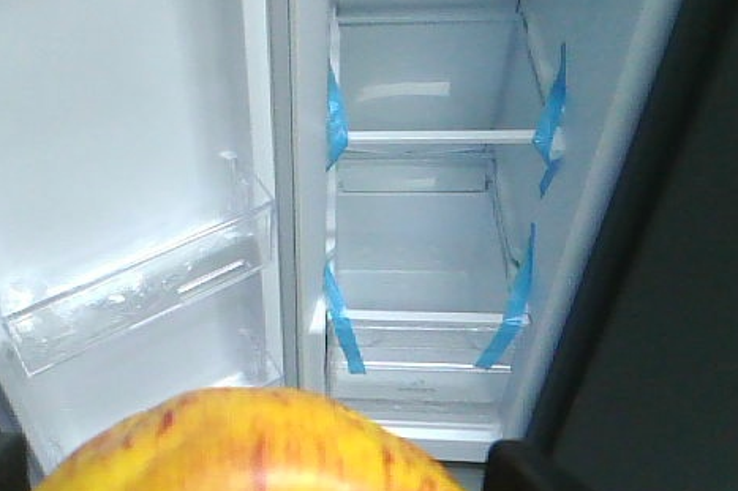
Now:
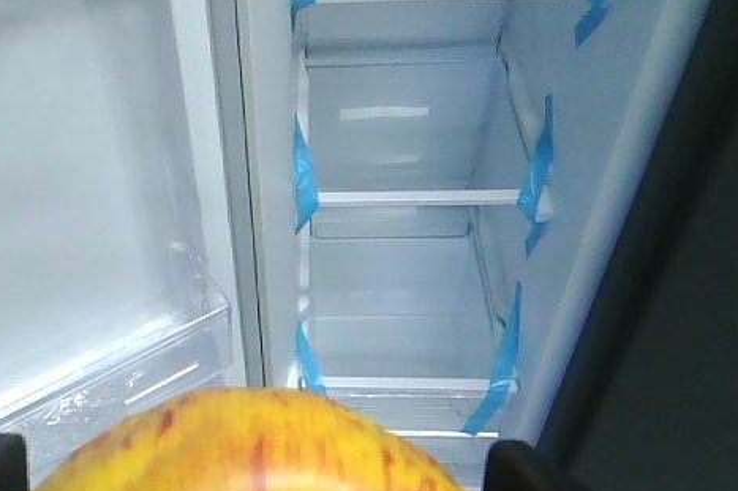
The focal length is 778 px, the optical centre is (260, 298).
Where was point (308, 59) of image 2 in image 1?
[341, 17]
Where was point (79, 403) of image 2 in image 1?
[140, 287]
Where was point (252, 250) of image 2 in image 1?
[290, 167]
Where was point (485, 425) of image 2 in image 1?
[499, 358]
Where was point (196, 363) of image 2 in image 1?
[241, 261]
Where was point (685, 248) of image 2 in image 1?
[680, 168]
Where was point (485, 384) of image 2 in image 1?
[499, 318]
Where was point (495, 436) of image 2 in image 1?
[508, 369]
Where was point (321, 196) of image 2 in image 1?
[350, 135]
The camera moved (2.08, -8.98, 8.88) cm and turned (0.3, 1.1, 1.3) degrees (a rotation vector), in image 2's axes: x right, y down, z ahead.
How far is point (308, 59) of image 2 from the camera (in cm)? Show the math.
Match in image 1: (341, 17)
Lens distortion: small
With the camera's turn undone = (341, 17) rotated by (-0.3, -1.1, -1.3) degrees = (319, 20)
Parallax in y = 20 - 59 = -39 px
Pixels from centre = 20 - 298 = -278 px
Depth = (focal length * move down - pixels from centre * move ahead) / parallax = (778 * (-8.98) - (-278) * 8.88) / (-39) = (-6986.44 - (-2468.64)) / (-39) = -4517.8 / (-39) = 115.8 cm
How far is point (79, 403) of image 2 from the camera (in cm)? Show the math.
Match in image 1: (140, 287)
Lens distortion: small
With the camera's turn undone = (140, 287) rotated by (-0.3, -1.1, -1.3) degrees = (124, 294)
Parallax in y = 294 - 403 = -109 px
Pixels from centre = 294 - 298 = -4 px
Depth = (focal length * move down - pixels from centre * move ahead) / parallax = (778 * (-8.98) - (-4) * 8.88) / (-109) = (-6986.44 - (-35.52)) / (-109) = -6950.92 / (-109) = 63.8 cm
